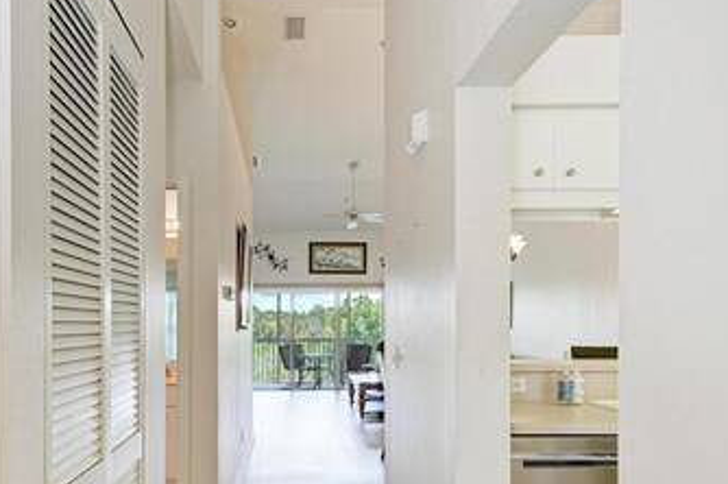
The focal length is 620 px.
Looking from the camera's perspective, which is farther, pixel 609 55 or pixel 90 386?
pixel 609 55

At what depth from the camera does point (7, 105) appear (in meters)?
0.99

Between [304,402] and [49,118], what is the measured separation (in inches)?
365

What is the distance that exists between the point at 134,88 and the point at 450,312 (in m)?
1.25

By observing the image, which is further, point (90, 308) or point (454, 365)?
point (454, 365)

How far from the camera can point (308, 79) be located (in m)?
5.94

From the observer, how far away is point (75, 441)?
4.05ft

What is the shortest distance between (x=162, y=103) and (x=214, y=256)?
134 cm

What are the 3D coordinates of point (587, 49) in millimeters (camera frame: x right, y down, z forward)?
(992, -853, 3139)

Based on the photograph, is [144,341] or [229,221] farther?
[229,221]

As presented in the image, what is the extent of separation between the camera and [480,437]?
2.05 meters

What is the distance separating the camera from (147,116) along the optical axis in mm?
1921

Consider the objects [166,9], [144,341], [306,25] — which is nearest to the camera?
[144,341]

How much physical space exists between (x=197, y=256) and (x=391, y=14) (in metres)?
1.64

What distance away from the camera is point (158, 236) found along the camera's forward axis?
6.65 feet

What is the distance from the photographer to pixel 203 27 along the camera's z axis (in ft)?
10.5

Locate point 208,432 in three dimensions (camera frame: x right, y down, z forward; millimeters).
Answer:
(-853, 1041, 3198)

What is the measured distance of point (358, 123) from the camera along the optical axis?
7.00m

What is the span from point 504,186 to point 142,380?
133 centimetres

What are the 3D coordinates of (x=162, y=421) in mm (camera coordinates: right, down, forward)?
(-705, 626, 2031)

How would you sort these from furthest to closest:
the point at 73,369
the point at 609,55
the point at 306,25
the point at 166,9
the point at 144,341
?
the point at 306,25 → the point at 609,55 → the point at 166,9 → the point at 144,341 → the point at 73,369

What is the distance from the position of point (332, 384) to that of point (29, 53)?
37.6 feet

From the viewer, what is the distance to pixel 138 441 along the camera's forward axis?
67.9 inches
